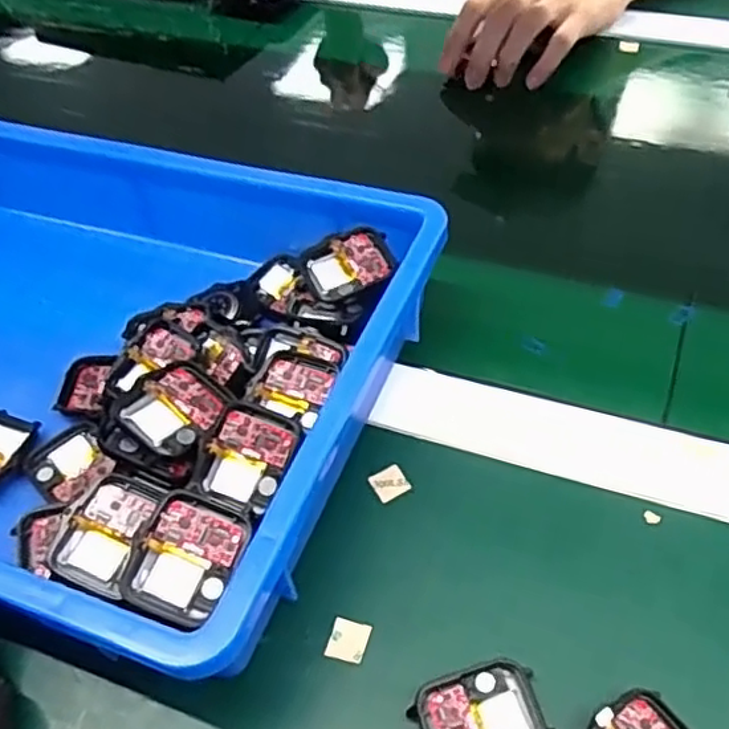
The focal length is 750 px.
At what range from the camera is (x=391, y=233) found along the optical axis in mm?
380

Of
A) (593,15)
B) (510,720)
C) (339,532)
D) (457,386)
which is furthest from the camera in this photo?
(593,15)

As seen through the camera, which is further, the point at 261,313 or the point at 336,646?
the point at 261,313

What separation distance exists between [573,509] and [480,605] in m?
0.062

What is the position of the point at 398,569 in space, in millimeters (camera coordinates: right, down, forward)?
(15, 90, 324)

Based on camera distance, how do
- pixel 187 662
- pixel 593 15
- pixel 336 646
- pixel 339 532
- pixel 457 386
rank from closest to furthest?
pixel 187 662
pixel 336 646
pixel 339 532
pixel 457 386
pixel 593 15

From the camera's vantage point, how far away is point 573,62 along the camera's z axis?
610 mm

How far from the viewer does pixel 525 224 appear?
117.9cm

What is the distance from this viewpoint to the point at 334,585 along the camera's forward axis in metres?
0.319

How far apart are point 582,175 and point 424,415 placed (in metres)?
0.889

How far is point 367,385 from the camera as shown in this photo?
0.323 meters

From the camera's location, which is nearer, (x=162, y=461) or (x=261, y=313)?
(x=162, y=461)

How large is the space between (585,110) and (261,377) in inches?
36.88

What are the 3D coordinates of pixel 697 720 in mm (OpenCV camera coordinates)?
(125, 133, 268)

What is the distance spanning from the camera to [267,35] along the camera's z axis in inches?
29.88

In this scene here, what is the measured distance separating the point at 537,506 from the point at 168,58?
26.28 inches

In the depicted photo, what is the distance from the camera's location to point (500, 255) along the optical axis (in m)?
1.188

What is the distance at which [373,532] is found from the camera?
33.6 centimetres

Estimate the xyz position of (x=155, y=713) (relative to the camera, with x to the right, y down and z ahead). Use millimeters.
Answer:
(-81, 136, 296)

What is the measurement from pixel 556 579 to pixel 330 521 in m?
0.103

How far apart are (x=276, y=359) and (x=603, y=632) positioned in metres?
0.182

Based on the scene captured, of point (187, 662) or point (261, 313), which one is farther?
point (261, 313)

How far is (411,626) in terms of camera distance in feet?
1.007
